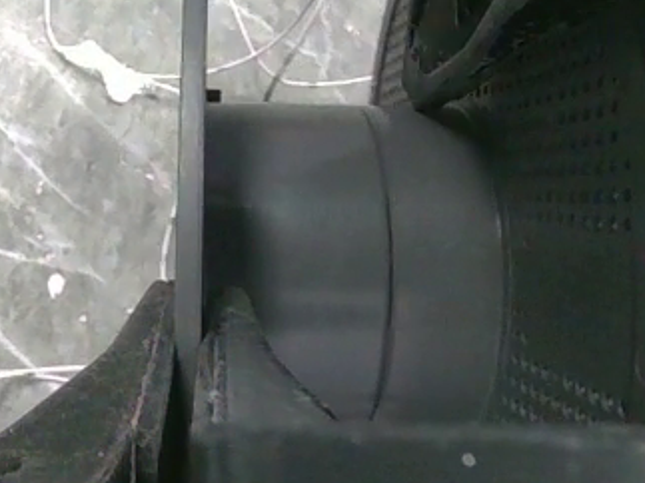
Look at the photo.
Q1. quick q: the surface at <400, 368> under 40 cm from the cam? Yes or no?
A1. yes

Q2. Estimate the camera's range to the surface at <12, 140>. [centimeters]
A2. 30.6 cm

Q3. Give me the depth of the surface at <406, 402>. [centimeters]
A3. 18.4 cm

